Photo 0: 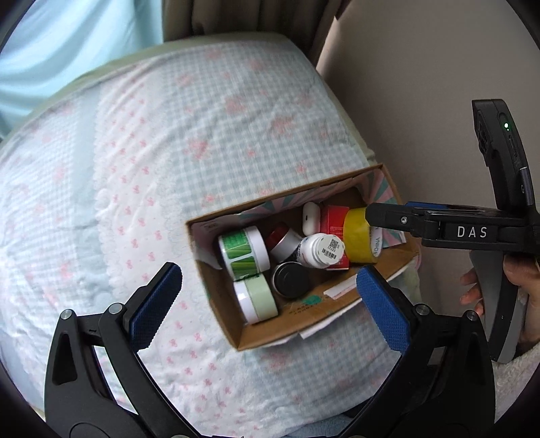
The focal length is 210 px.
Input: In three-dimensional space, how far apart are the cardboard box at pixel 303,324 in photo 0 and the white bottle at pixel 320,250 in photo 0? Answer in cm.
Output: I get 9.6 centimetres.
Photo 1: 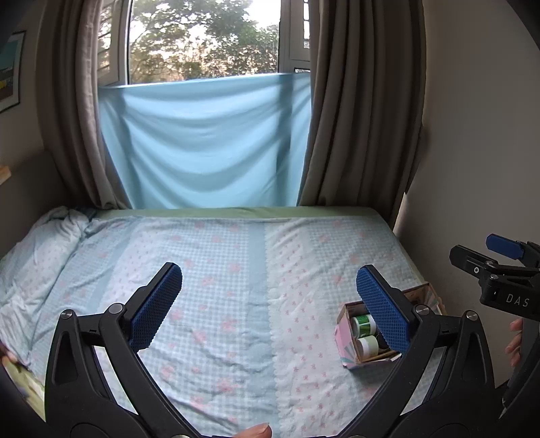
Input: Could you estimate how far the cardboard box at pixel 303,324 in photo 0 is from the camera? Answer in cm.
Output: 22.7 centimetres.
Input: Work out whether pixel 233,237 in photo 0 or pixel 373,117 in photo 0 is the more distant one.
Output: Looks like pixel 373,117 in photo 0.
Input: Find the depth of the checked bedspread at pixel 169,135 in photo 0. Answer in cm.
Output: 35.4 centimetres or so.
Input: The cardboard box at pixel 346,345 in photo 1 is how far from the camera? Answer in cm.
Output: Around 41.1 centimetres.
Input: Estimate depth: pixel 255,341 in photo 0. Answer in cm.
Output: Roughly 21.3 centimetres.
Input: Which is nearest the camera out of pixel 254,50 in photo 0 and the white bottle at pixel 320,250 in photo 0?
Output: I'd say the white bottle at pixel 320,250 in photo 0.
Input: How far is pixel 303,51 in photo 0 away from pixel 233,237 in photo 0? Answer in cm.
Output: It's about 72.7 centimetres.
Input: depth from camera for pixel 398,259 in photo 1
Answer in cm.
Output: Depth: 69.9 centimetres.
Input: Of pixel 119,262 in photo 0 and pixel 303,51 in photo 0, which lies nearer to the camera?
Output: Pixel 119,262 in photo 0, it seems.
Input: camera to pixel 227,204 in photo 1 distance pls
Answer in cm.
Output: Roughly 124.0 centimetres.
